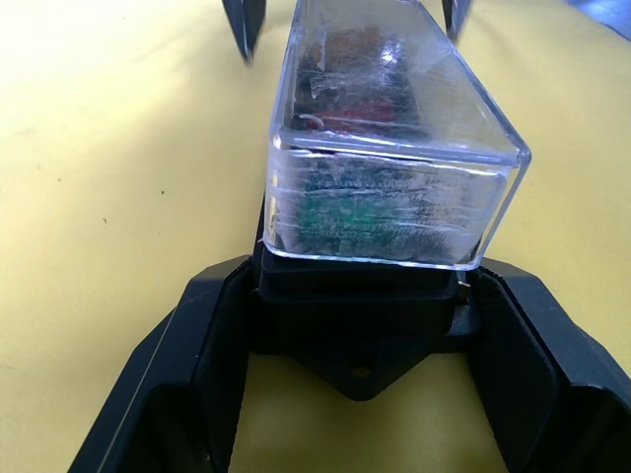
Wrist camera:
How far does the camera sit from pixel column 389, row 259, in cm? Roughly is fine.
7cm
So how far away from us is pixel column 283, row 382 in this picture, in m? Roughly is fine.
0.09m
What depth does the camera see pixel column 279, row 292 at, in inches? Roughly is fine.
3in
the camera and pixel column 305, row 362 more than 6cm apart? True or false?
True
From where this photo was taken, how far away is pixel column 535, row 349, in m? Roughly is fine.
0.06m
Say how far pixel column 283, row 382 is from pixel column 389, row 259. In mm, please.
40mm
